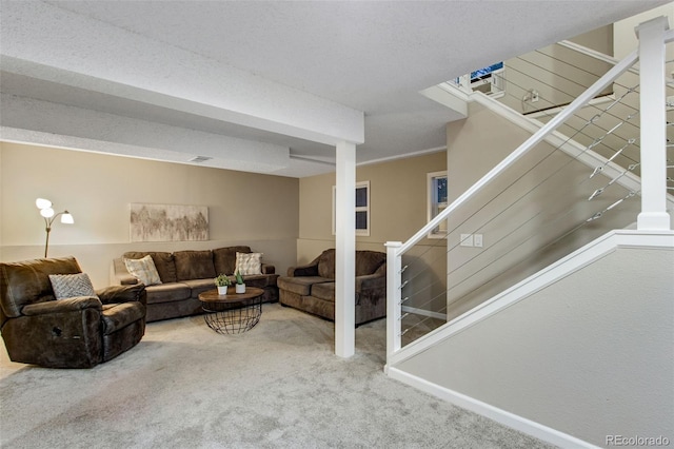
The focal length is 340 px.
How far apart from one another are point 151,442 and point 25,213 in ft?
13.0

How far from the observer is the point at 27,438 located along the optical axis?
210 cm

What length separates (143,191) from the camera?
536 cm

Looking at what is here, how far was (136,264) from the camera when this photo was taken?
15.8ft

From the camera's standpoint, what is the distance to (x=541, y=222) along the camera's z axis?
2.90 m

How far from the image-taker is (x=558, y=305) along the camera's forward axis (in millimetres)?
1995

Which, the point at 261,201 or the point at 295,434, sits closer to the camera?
the point at 295,434

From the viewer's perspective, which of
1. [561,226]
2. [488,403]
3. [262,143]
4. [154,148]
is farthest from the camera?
[262,143]

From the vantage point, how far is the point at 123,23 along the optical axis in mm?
1869

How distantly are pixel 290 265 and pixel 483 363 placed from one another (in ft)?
17.4

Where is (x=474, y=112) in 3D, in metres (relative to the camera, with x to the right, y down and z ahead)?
(1.35, -1.10, 3.37)

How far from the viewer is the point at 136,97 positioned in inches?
83.7

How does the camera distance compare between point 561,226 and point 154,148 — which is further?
point 154,148

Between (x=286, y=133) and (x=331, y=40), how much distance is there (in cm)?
100

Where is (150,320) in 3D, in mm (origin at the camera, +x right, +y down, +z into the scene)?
(-2496, 1287, 4566)

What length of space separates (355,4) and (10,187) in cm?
497

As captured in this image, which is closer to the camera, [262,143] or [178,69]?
[178,69]

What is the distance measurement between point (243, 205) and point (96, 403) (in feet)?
14.2

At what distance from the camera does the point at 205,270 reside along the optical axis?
5578mm

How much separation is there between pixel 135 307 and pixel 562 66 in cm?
514

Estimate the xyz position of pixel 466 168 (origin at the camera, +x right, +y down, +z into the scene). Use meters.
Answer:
(1.30, -0.57, 3.45)

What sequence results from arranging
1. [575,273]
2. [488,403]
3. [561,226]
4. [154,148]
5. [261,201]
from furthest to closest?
[261,201] → [154,148] → [561,226] → [488,403] → [575,273]

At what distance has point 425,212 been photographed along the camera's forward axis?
498 cm
